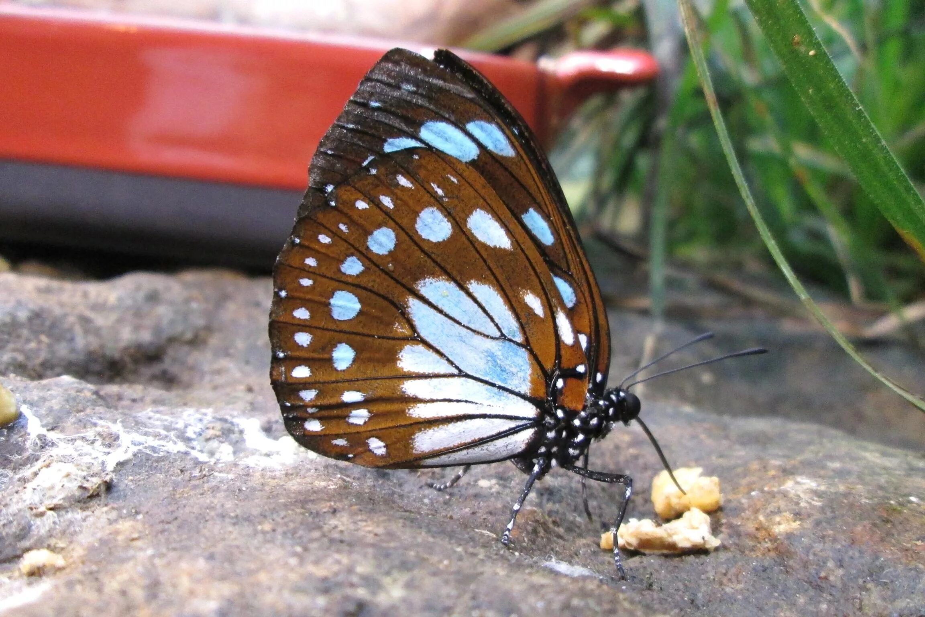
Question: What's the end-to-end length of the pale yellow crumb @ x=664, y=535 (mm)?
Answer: Maybe 11 mm.

